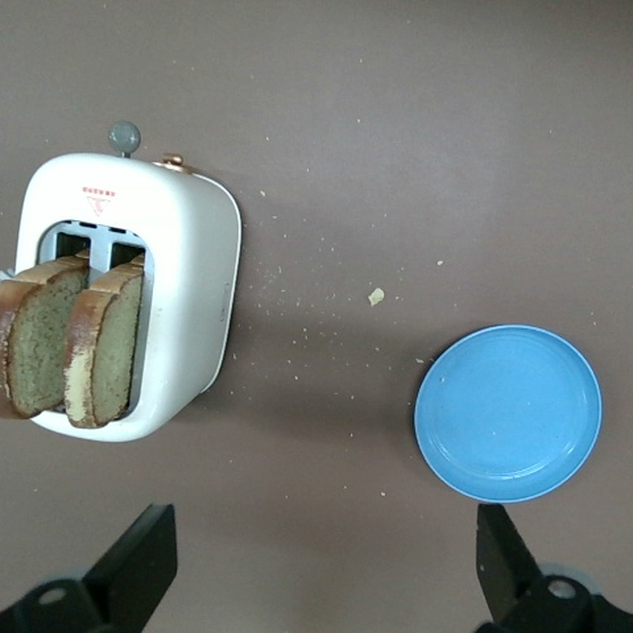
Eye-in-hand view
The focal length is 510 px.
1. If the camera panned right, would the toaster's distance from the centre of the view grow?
Yes.
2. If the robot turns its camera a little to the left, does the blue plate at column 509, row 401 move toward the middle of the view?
No.
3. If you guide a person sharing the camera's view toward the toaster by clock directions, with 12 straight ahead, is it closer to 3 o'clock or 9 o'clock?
9 o'clock.
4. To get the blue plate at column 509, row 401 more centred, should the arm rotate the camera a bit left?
No.
